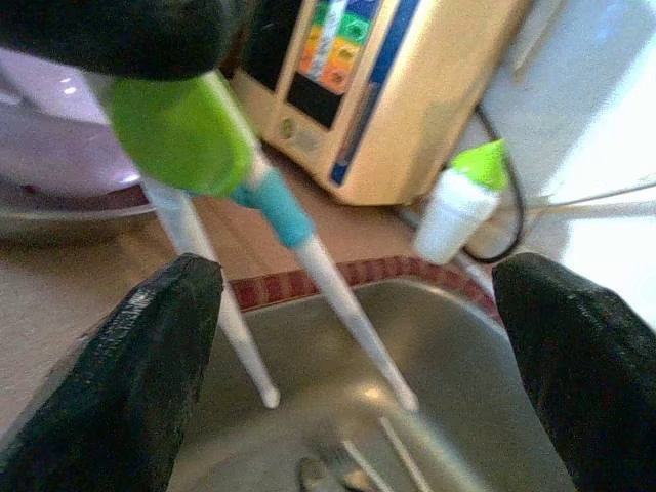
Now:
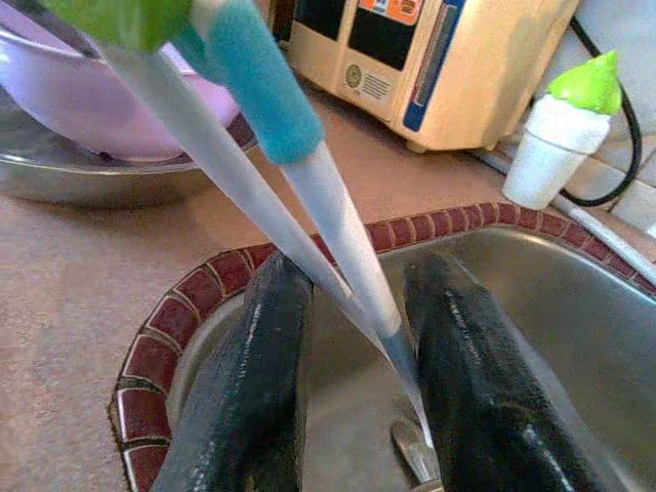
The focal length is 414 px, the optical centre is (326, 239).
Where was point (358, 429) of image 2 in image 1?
[264, 466]
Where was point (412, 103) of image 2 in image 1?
[338, 161]
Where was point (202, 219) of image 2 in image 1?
[125, 259]
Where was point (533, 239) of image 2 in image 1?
[434, 291]
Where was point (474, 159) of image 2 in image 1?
[392, 212]
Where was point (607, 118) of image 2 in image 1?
[495, 193]
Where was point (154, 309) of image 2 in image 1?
[66, 348]
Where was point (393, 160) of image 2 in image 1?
[317, 210]
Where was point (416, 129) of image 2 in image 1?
[340, 184]
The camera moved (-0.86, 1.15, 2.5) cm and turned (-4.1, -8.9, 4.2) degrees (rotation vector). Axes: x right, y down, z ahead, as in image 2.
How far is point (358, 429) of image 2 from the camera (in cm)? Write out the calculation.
Match in image 1: (264, 466)
Lens distortion: small
Without the rotation = (264, 466) rotated by (4.1, 8.9, -4.2) degrees = (345, 429)
Disparity in x = 345 − 358 = -13 px
Pixels from centre = 345 − 326 = 19 px
Depth = (focal length × move right − pixels from centre × move ahead) ÷ disparity = (414 × (-0.86) − 19 × 2.5) ÷ (-13) = (-356.04 − 47.5) ÷ (-13) = -403.54 ÷ (-13) = 31.0 cm
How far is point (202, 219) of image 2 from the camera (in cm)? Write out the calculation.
Match in image 1: (125, 259)
Lens distortion: small
Without the rotation = (125, 259) rotated by (4.1, 8.9, -4.2) degrees = (201, 241)
Disparity in y = 241 − 219 = 22 px
Pixels from centre = 241 − 239 = 2 px
Depth = (focal length × move down − pixels from centre × move ahead) ÷ disparity = (414 × 1.15 − 2 × 2.5) ÷ 22 = (476.1 − 5) ÷ 22 = 471.1 ÷ 22 = 21.4 cm
